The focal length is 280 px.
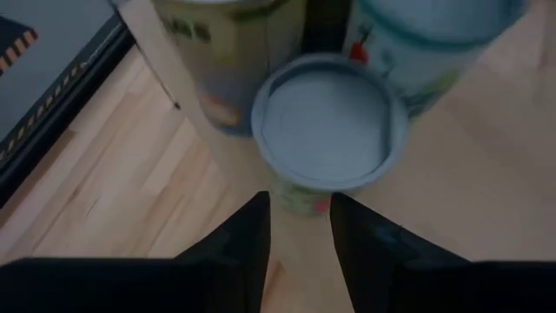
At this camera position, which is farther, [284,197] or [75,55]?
[75,55]

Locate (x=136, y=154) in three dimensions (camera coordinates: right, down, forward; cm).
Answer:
(-17.0, -0.6, 33.2)

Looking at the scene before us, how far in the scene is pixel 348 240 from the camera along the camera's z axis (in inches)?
3.41

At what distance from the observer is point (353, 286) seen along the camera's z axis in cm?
8.5

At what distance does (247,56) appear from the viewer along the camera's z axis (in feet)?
0.37

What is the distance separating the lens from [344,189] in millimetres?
107

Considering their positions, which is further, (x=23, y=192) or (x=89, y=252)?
(x=23, y=192)

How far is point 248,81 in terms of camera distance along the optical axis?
12.7 centimetres

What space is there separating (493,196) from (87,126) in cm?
41.4

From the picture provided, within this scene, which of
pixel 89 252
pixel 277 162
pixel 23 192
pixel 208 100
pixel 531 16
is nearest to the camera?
pixel 277 162

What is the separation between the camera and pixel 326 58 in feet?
0.41

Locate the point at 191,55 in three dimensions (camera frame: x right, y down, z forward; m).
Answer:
(-0.033, -0.039, 0.104)

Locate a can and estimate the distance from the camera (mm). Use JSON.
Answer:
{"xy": [326, 122], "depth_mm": 121}

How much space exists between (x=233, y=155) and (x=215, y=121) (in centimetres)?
2.3

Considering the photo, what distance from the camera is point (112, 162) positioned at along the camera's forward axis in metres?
0.33

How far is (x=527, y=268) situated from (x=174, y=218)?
12.19 inches

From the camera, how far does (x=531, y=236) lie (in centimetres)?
15.4

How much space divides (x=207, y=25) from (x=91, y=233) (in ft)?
0.98
